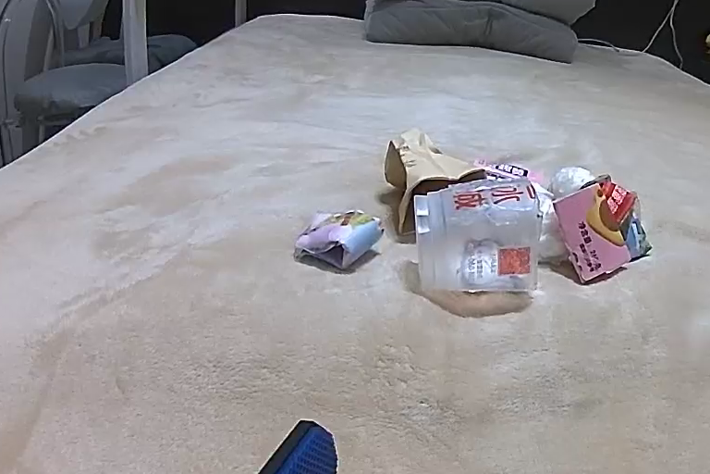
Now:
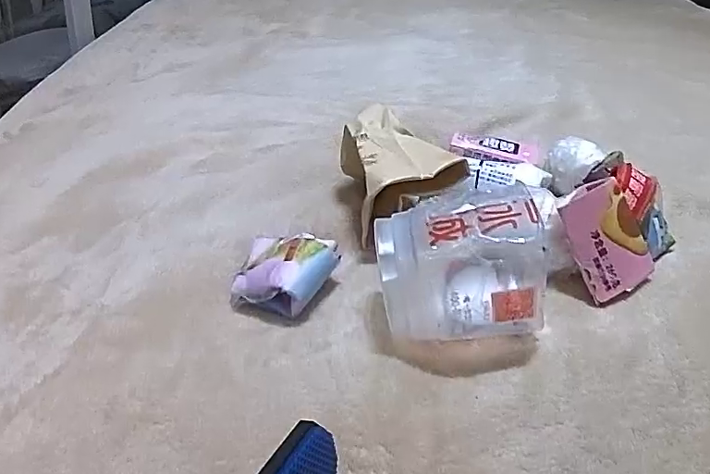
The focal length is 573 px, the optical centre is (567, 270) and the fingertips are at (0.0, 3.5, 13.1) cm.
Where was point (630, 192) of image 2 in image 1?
[612, 199]
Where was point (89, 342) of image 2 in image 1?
[178, 263]
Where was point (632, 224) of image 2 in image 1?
[613, 222]
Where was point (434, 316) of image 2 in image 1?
[454, 267]
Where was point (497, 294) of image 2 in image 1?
[502, 252]
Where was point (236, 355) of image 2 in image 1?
[298, 283]
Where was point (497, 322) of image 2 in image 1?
[501, 276]
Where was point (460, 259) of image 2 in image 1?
[476, 239]
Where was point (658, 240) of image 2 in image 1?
[636, 242]
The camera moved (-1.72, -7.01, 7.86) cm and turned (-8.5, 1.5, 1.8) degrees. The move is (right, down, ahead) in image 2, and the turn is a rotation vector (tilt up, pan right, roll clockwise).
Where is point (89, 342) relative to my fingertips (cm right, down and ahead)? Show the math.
Match in image 1: (178, 263)
Lens distortion: too large to triangulate
Depth ~ 19.5 cm
Right of the camera ~ -22.2 cm
Down from the camera ~ 3.3 cm
From the fingertips = (right, down, depth) - fingertips = (-22.2, 3.3, 19.5) - (0.0, 3.5, 13.1) = (-22.2, -0.2, 6.4) cm
If I closed now, would that point be between the fingertips? no
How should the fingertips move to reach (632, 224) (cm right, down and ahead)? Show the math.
Match in image 1: (613, 222)
Lens distortion: small
With the camera's turn undone = (613, 222) rotated by (8.5, -1.5, -1.8) degrees = (596, 134)
Parallax in y = 134 - 224 = -90 px
Pixels from centre = 134 - 270 = -136 px
Depth = (focal length * move down - pixels from centre * move ahead) / parallax = (573 * (-7.01) - (-136) * 7.86) / (-90) = (-4016.73 - (-1068.96)) / (-90) = -2947.77 / (-90) = 32.8 cm
Right of the camera = (x - centre x) * depth / focal length = (632 - 567) * 32.8 / 573 = 3.7 cm
Down from the camera = (y - centre y) * depth / focal length = (224 - 270) * 32.8 / 573 = -2.6 cm
From the fingertips = (right, down, depth) - fingertips = (3.7, -2.6, 32.8) - (0.0, 3.5, 13.1) = (3.7, -6.1, 19.7) cm
If I closed now, would that point be between the fingertips? no
